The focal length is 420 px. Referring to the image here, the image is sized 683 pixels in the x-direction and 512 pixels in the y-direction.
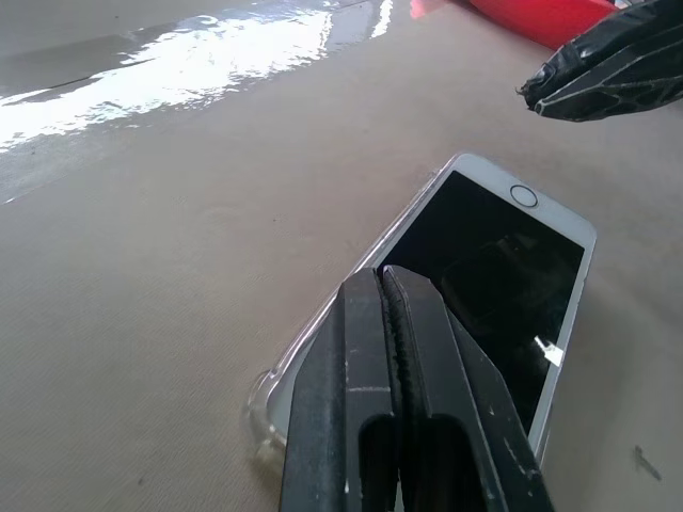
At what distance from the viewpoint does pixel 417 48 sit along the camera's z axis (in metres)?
0.264

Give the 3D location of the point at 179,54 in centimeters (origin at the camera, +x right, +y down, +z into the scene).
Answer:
(-7.0, -8.8, 18.1)

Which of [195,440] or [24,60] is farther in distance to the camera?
[24,60]

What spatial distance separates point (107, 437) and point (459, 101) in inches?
8.56

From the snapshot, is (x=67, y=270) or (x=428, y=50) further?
(x=428, y=50)

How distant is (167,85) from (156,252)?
0.281 feet

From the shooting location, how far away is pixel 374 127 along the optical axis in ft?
0.606

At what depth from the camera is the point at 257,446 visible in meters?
0.087

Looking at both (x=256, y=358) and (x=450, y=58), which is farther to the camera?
(x=450, y=58)

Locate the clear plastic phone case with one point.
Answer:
[280,380]

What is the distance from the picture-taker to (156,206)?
12.1 centimetres

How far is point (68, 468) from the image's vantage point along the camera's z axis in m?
0.076

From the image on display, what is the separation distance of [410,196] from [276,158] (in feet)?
0.169

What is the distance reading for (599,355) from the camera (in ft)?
0.435

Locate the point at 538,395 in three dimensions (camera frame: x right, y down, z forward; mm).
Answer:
(50, 35, 107)

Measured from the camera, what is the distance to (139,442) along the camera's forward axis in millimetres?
82

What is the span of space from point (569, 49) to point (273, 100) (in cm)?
11.1

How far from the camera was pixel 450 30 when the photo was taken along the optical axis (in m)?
0.306
